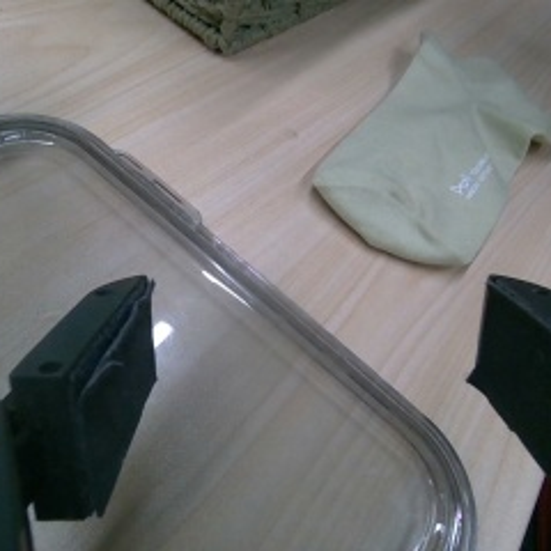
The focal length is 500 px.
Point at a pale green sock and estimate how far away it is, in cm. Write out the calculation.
Location: (441, 173)
Endpoints: (372, 108), (504, 208)
Span in the image = √((504 - 372)² + (208 - 108)²) = 166 px
Actual span ≈ 7.8 cm
Distance from the camera = focal length · actual span / span in the image = 500 · 7.8 / 166 = 23.5 cm
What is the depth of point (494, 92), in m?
0.28
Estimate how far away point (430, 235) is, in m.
0.20
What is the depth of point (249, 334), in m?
0.16
